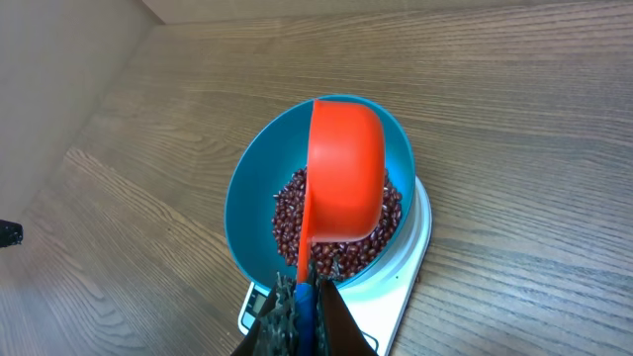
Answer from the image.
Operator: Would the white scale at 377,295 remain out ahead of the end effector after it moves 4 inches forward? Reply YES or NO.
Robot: YES
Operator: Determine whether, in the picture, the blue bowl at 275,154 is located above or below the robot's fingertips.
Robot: above
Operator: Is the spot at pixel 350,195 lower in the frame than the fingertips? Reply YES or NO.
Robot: NO
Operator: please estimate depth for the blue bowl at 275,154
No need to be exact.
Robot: 13 inches
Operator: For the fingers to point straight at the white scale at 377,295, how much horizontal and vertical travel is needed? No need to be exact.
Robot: right by 2 inches, down by 5 inches
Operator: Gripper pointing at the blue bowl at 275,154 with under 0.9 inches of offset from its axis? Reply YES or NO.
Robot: NO
